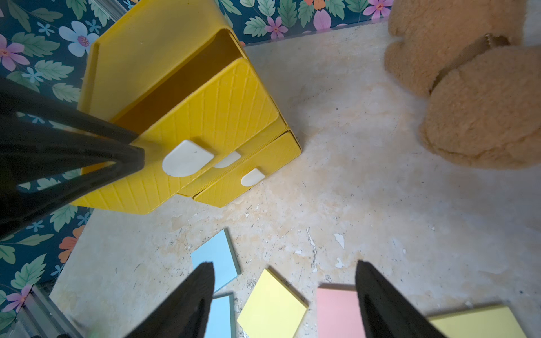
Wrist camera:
For someone behind the camera facing the same way, is the brown teddy on their left-hand side?
No.
Scanning the gripper right-to-left across the camera view, does it line up with the brown teddy before or after crossing where it is now?
Before.
Suppose the image is a map with north at the bottom. Is the brown teddy north of the yellow note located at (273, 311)?
No.
